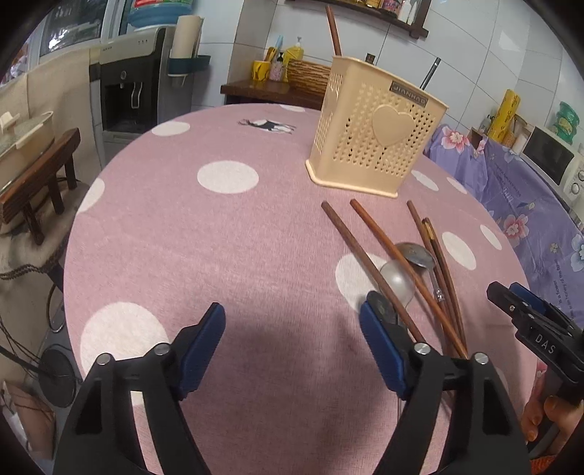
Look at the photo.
### Find the depth of point (348, 231).
0.202 meters

### Is it point (262, 271) or the cream perforated utensil holder at (376, 139) that's closer to the camera?
point (262, 271)

### The cream perforated utensil holder at (376, 139) from point (341, 91), distance?
0.067 meters

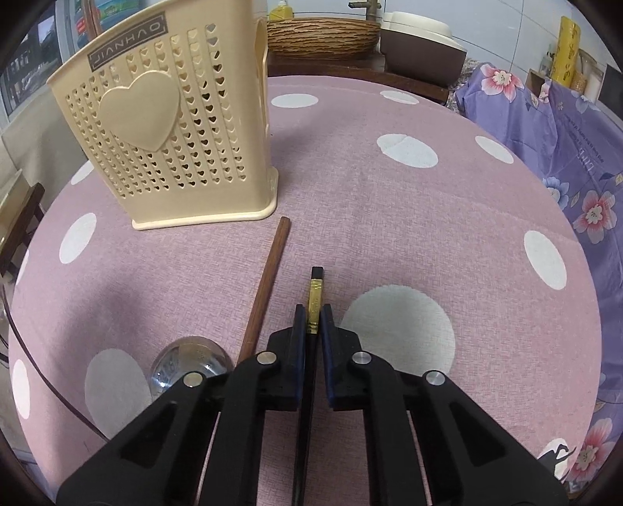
### Find the depth of the brown chopstick at (265, 288).
0.135 meters

### Is it point (468, 156) or the black chopstick at (314, 296) that's closer to the camera?
the black chopstick at (314, 296)

### The brown chopstick at (265, 288) from the black chopstick at (314, 296), distance?
0.029 meters

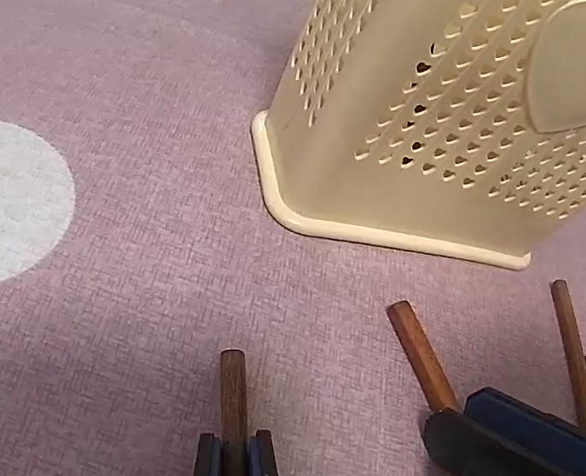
### Find the depth of point (84, 82).
0.187 meters

### Is it the brown wooden chopstick at (231, 382) or point (292, 219) that's closer to the camera?
the brown wooden chopstick at (231, 382)

### Point (270, 325) from the brown wooden chopstick at (231, 382), distance?
0.026 meters

